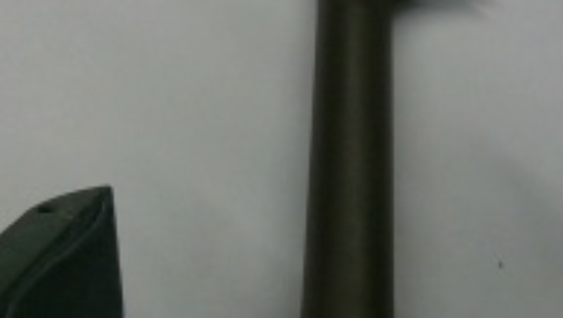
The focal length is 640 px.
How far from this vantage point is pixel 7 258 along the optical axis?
0.244 ft

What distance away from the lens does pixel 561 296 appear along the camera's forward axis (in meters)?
0.14

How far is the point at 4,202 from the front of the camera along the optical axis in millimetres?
149

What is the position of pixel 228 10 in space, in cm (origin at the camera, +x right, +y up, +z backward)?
(-1.3, 3.9, -16.9)

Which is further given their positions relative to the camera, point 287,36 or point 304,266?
point 287,36

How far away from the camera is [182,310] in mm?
139

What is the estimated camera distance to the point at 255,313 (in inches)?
5.48

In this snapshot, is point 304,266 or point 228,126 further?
point 228,126

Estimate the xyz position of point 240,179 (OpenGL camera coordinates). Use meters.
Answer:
(-0.009, -0.005, -0.151)

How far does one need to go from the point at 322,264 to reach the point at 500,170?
54 mm

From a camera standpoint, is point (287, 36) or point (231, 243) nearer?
point (231, 243)

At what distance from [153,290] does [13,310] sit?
0.08 metres

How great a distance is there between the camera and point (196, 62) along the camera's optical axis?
6.42 inches

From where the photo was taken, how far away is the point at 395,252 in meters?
0.14

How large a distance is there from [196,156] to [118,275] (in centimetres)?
6.2

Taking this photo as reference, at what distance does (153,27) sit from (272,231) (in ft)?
0.21

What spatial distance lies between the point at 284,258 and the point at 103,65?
2.65 inches

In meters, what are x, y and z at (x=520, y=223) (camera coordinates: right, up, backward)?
(0.057, -0.015, -0.147)

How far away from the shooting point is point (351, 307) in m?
0.12

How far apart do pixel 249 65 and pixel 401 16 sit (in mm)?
43

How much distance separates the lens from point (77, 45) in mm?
165
